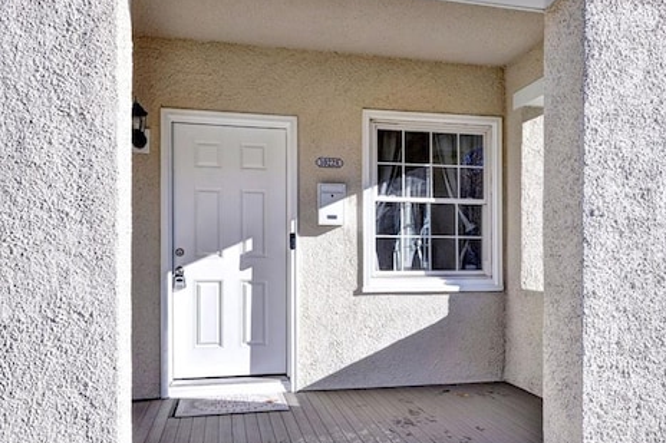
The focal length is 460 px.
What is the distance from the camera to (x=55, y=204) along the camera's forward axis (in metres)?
2.26

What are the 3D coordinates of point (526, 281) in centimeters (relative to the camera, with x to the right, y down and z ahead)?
(197, 62, 472)

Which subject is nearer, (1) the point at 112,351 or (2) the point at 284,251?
(1) the point at 112,351

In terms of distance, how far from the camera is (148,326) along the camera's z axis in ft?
14.0

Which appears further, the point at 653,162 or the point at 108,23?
the point at 653,162

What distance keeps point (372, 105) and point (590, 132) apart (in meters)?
2.37

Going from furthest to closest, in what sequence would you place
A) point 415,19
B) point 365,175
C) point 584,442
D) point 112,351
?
point 365,175, point 415,19, point 584,442, point 112,351

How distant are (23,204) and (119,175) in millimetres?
453

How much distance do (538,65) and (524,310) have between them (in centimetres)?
240

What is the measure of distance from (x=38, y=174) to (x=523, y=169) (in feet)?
14.0

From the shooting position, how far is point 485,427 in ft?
11.7

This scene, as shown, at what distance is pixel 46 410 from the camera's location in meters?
2.19

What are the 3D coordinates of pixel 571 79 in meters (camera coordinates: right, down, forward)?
(1.47, -0.87, 2.90)

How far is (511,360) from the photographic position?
482 centimetres

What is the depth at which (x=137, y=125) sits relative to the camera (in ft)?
13.8

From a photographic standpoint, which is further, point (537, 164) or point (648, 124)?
point (537, 164)

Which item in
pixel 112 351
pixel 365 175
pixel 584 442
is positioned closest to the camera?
pixel 112 351

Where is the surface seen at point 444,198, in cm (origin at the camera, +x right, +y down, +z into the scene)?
(121, -24, 505)

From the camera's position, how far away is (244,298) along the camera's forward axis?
179 inches

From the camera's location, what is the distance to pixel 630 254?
280 centimetres

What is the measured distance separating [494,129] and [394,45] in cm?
148

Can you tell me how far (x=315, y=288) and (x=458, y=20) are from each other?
272 cm

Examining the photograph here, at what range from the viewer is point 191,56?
4442 mm
